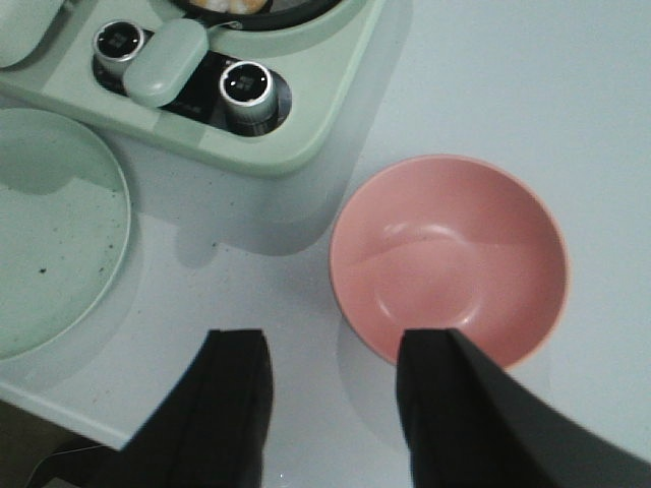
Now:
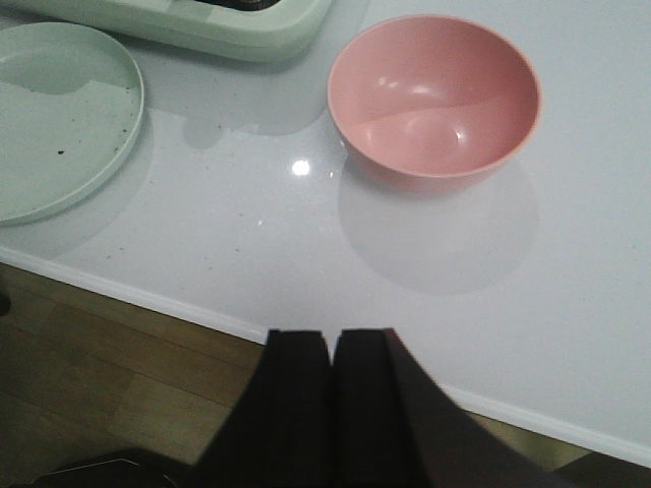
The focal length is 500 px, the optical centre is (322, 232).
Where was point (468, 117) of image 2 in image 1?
[480, 266]
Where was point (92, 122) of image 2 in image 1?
[75, 233]
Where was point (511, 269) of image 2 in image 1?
hidden
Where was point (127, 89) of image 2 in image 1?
[113, 192]
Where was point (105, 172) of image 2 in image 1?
[89, 312]
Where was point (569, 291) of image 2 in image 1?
hidden
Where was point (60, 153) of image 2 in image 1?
[42, 271]
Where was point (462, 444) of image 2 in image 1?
on the gripper
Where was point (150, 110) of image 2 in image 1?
[138, 215]
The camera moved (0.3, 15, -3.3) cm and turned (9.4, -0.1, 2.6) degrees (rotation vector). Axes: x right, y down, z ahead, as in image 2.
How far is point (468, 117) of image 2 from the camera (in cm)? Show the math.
Match in image 1: (480, 266)
Lens distortion: small
Corrected for the turn = (480, 266) rotated by (-9.4, 0.1, -2.6) degrees = (488, 343)
Shift in y = 343 − 117 = 226 px
Pixels from centre = 343 − 232 = 111 px
Depth = (focal length × move down − pixels from centre × move ahead) ÷ shift = (500 × 15 − 111 × (-3.3)) ÷ 226 = (7500 − (-366.3)) ÷ 226 = 7866.3 ÷ 226 = 34.8 cm
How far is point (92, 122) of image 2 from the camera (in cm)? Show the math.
Match in image 1: (75, 233)
Lens distortion: small
Corrected for the turn = (75, 233) rotated by (-9.4, 0.1, -2.6) degrees = (74, 327)
Shift in y = 327 − 122 = 205 px
Pixels from centre = 327 − 232 = 95 px
Depth = (focal length × move down − pixels from centre × move ahead) ÷ shift = (500 × 15 − 95 × (-3.3)) ÷ 205 = (7500 − (-313.5)) ÷ 205 = 7813.5 ÷ 205 = 38.1 cm
